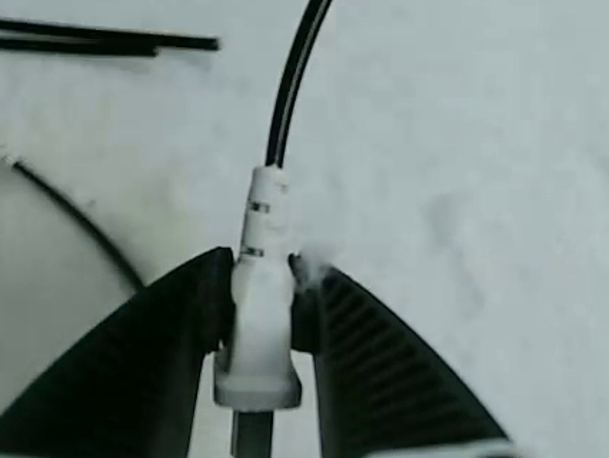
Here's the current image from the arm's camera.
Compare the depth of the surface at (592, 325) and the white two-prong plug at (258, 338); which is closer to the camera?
white two-prong plug at (258, 338)
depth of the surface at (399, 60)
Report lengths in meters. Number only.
0.242
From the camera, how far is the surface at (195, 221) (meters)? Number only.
0.226
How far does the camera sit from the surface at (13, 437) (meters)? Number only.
0.084
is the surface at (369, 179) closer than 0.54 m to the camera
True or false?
True
